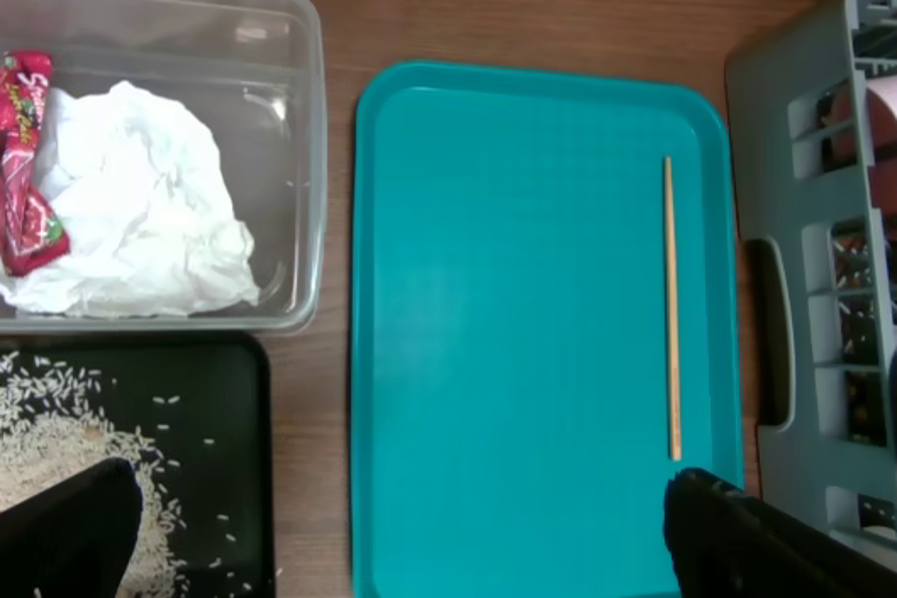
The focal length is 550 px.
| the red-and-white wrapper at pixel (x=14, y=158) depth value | 31 cm |
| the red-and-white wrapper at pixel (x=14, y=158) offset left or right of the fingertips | Left by 22 cm |
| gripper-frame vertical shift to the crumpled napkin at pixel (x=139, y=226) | Down by 4 cm |
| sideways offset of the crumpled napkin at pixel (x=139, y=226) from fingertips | Left by 17 cm |
